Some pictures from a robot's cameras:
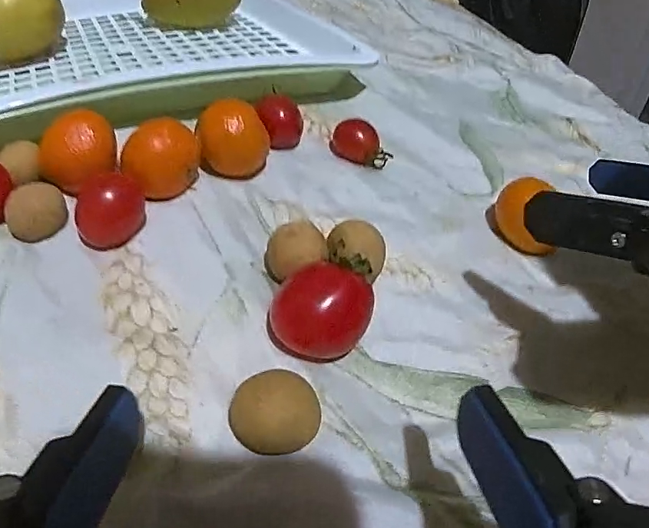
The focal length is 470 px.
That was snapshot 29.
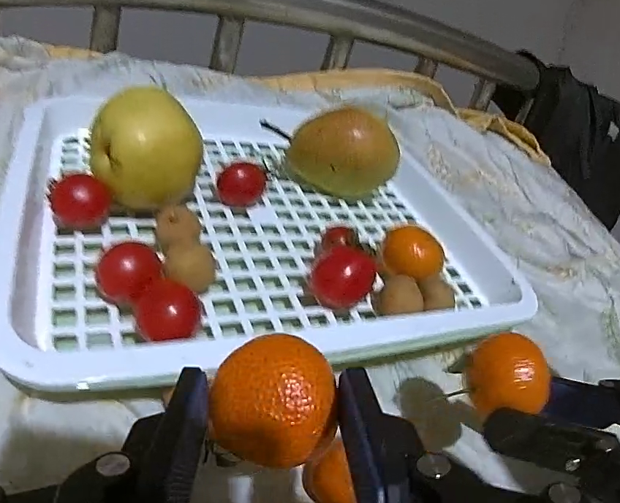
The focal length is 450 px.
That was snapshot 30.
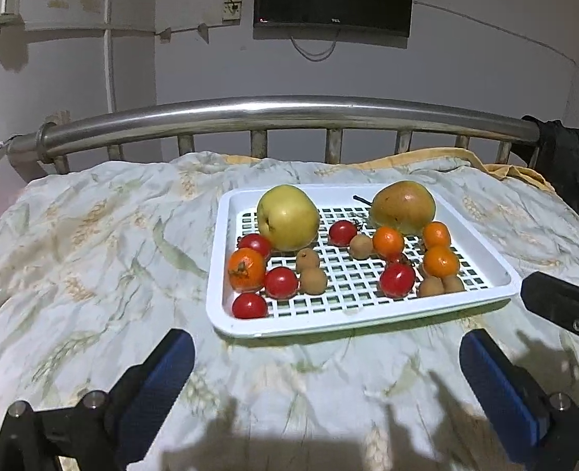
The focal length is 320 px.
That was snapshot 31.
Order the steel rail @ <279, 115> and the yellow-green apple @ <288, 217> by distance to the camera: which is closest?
The yellow-green apple.
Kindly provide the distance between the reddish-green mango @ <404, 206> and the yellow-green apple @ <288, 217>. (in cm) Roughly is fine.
Roughly 14 centimetres.
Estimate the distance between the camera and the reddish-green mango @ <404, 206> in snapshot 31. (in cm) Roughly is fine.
Roughly 36 centimetres.
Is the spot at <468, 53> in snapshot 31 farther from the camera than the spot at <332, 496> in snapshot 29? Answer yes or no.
Yes.
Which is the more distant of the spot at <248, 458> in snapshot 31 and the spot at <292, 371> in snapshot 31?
The spot at <292, 371> in snapshot 31.
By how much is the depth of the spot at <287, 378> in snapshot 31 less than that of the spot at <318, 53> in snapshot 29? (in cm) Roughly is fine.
12 centimetres.
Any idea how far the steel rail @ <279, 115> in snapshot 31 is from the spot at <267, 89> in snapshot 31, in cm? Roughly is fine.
Roughly 107 centimetres.
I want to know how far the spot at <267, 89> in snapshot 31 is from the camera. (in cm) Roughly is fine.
Roughly 147 centimetres.
